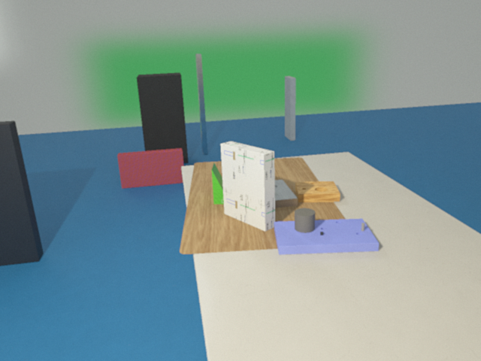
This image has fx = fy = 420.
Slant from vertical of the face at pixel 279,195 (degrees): 89
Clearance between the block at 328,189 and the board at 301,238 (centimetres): 15
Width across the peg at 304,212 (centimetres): 4
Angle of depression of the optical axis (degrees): 19
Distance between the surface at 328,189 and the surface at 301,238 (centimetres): 29
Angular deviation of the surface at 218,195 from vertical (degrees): 0
